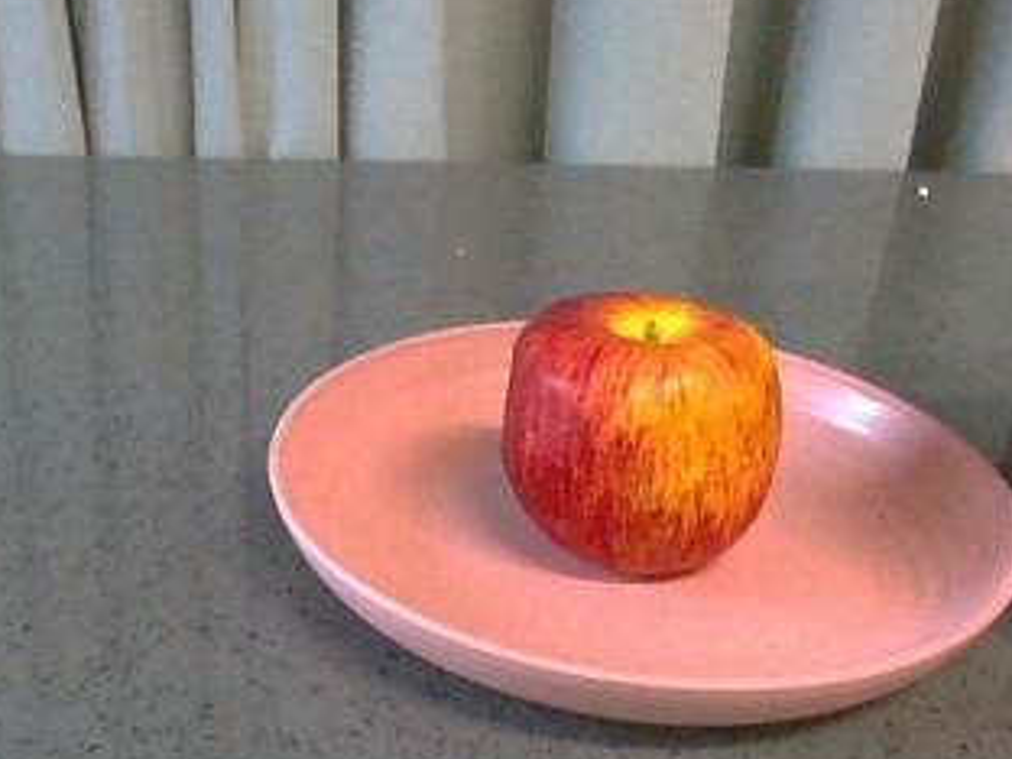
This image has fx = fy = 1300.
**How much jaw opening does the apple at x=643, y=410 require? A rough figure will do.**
7 cm.

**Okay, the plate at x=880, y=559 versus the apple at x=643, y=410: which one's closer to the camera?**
The apple.

